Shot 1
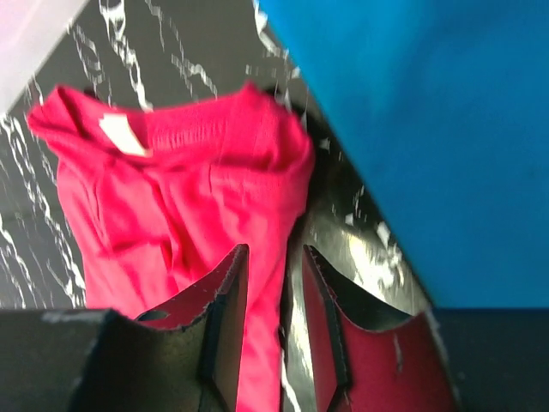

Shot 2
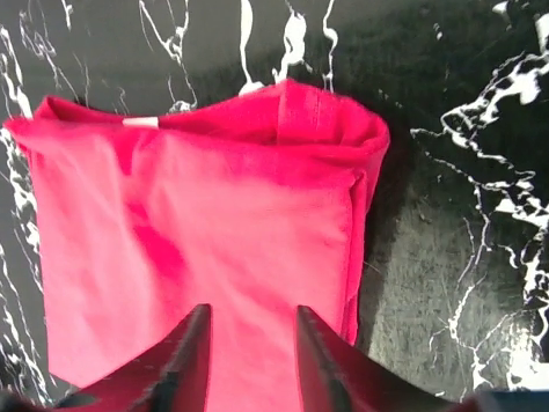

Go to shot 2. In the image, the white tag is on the left.
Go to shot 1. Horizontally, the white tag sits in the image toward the left.
